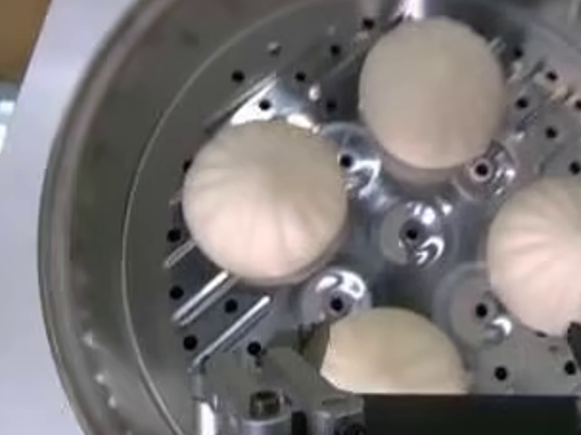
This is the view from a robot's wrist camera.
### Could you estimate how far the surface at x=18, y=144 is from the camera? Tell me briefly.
51.7 cm.

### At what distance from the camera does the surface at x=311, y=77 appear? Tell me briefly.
Close to 34.0 cm.

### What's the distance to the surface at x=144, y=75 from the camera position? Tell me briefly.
Approximately 29.8 cm.

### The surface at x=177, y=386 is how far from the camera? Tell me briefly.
31.1 cm or so.

